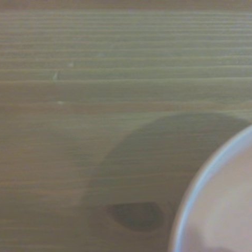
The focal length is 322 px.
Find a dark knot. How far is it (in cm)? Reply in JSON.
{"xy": [136, 215], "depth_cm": 17.5}
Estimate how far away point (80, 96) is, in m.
0.188
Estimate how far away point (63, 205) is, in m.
0.172
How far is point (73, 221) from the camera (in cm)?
17.1
